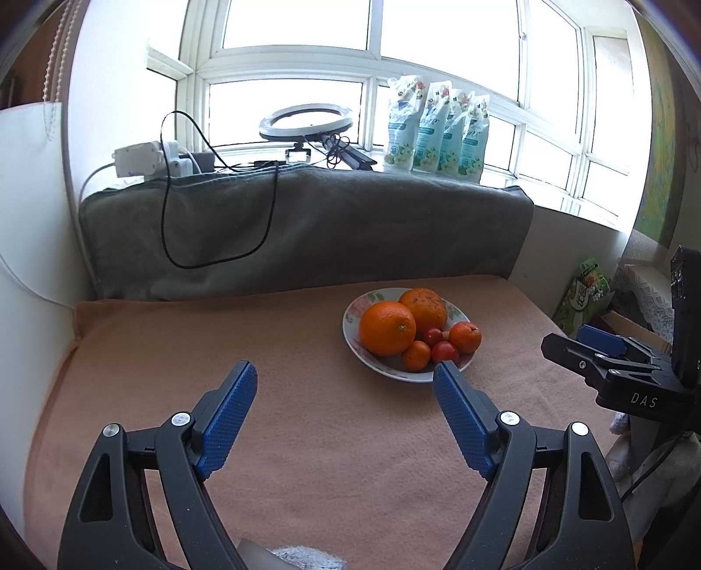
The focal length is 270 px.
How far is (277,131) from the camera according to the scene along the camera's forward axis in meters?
0.53

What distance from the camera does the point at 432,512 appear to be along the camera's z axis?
166mm

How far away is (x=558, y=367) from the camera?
0.30 metres

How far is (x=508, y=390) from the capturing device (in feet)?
0.91

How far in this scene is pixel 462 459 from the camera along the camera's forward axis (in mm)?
210

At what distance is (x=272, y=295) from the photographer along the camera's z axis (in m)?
0.41

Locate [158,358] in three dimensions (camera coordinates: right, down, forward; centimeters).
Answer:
(-25.0, 8.9, 29.0)

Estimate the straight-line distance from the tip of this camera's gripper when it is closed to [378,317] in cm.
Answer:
16.4

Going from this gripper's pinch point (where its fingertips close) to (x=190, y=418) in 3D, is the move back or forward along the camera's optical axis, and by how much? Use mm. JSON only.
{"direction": "back", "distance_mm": 61}

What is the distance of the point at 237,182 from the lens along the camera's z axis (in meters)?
0.32

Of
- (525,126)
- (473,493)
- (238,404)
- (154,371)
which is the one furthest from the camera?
(525,126)

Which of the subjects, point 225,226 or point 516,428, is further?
point 225,226

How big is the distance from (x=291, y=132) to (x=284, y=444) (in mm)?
591

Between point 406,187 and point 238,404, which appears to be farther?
point 406,187

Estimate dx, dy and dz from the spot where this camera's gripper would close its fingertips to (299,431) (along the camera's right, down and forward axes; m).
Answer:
(-0.046, 0.105, 0.110)

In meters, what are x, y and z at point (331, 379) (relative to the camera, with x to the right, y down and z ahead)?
(-0.016, 0.102, 0.300)

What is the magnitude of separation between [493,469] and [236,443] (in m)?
0.24

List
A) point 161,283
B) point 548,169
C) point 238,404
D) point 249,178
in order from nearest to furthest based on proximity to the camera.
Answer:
point 238,404 → point 249,178 → point 161,283 → point 548,169

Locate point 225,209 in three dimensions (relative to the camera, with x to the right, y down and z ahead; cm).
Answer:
(-15.9, -10.9, 32.1)

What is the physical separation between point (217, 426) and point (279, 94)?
1184mm

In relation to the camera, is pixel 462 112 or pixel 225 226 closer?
pixel 225 226

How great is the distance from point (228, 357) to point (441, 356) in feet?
0.85

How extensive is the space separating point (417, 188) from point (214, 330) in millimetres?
363

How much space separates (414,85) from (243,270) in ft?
1.65

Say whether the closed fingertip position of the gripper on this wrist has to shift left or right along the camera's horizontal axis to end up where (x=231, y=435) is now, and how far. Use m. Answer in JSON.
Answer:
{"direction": "left", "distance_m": 0.040}

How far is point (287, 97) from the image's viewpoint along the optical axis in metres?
0.88

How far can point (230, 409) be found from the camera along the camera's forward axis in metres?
0.08
